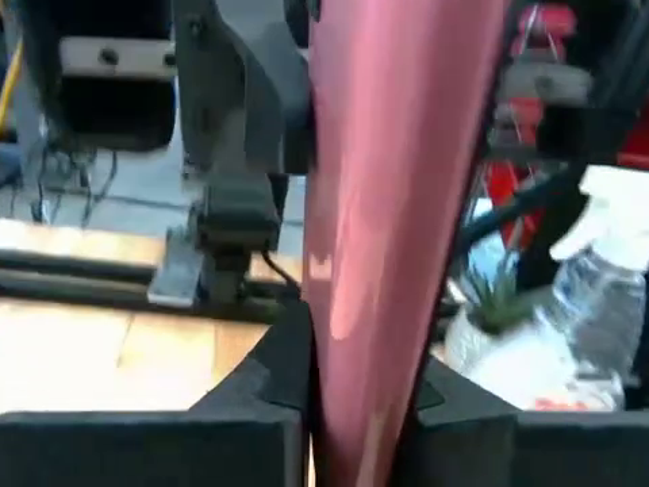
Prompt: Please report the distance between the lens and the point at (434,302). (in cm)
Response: Somewhere near 5.3 cm.

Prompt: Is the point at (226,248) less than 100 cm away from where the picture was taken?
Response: yes

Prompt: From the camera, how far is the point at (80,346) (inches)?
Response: Around 16.5 in.

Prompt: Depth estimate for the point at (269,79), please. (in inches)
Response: It's about 3.6 in away.

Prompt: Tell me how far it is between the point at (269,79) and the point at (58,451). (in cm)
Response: Straight line: 7.7 cm.

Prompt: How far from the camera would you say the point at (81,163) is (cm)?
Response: Its depth is about 264.9 cm.

